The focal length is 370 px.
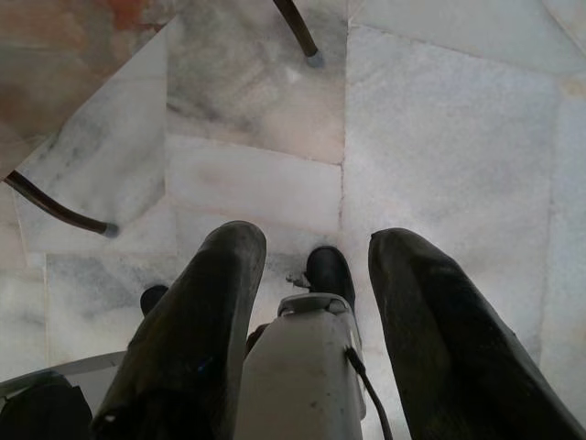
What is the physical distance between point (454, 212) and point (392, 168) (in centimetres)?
12.6

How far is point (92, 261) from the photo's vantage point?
0.685 meters

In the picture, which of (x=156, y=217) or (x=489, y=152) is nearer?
(x=489, y=152)

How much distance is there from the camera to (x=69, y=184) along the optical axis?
0.683 m

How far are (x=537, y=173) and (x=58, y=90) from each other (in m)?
0.675

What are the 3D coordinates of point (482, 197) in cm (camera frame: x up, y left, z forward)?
(3.2, -31.4, 60.6)

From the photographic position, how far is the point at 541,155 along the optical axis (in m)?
0.591

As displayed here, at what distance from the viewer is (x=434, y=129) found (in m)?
0.606

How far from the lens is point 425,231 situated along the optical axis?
0.617m

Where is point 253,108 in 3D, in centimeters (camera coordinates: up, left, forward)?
(18.7, 6.6, 63.6)

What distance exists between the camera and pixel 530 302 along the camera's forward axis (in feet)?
1.989

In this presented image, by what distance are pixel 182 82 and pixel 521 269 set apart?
0.659 metres

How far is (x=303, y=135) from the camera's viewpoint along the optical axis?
628 millimetres

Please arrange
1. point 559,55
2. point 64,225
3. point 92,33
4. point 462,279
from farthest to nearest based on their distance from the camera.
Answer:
point 64,225, point 559,55, point 92,33, point 462,279

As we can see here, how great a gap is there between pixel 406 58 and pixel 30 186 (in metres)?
0.608

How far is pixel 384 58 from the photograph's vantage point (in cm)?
60.7

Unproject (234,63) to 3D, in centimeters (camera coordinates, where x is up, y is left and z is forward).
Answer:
(26.5, 9.8, 63.6)

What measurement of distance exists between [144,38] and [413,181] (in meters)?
0.443

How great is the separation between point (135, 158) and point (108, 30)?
33.8 centimetres

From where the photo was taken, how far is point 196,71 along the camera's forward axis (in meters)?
0.646

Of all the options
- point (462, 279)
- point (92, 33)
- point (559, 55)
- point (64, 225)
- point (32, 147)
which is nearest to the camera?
point (462, 279)

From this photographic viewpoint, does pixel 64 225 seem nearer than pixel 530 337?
No
